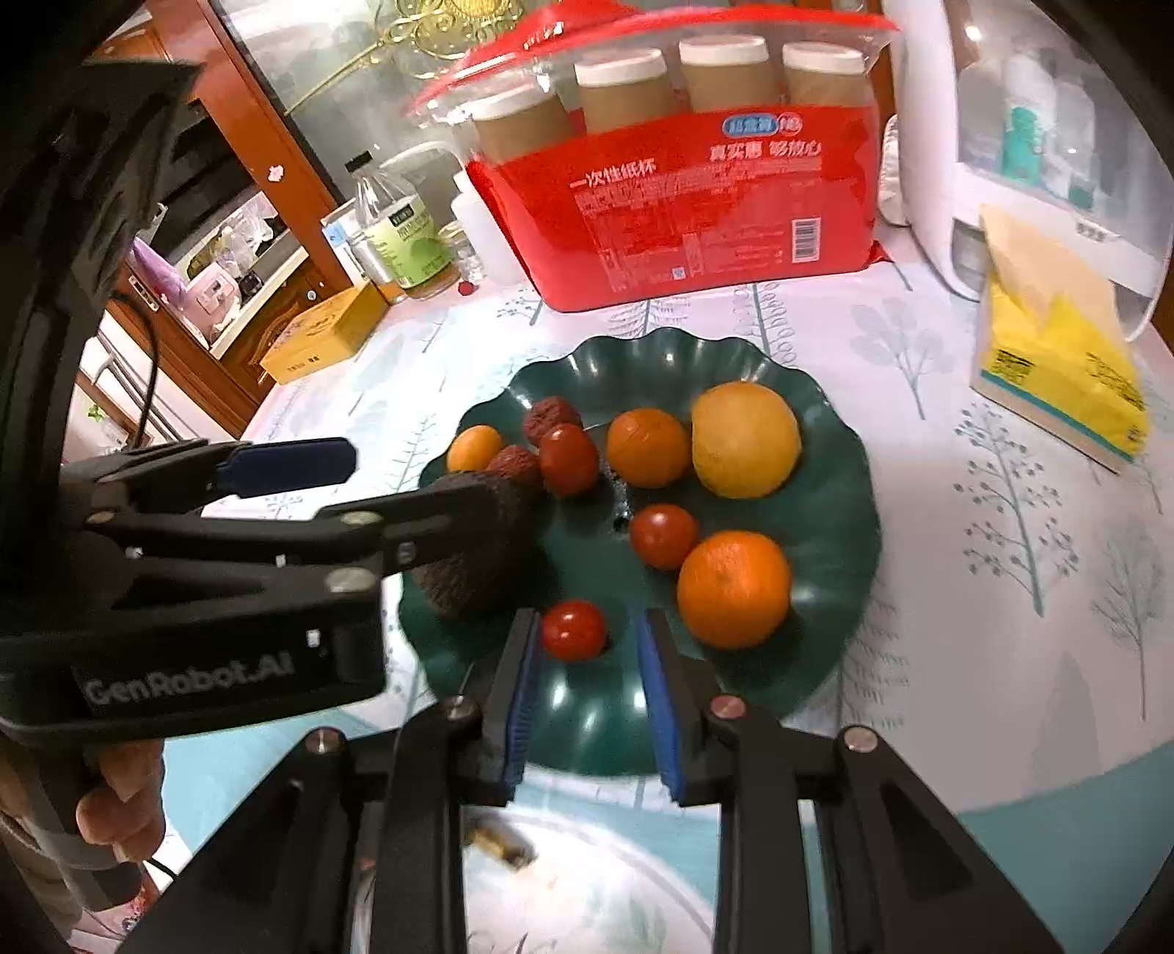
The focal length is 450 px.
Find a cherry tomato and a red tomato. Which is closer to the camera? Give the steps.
Cherry tomato: at (572, 624), depth ~ 17.6 cm
Red tomato: at (569, 459), depth ~ 21.8 cm
Depths: 17.6 < 21.8
Answer: cherry tomato
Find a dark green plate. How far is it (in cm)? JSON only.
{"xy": [588, 717], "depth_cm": 17.2}
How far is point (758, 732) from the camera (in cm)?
7.0
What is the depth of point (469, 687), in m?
0.086
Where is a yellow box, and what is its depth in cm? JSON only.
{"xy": [323, 336], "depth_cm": 42.4}
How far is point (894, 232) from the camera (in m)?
0.290
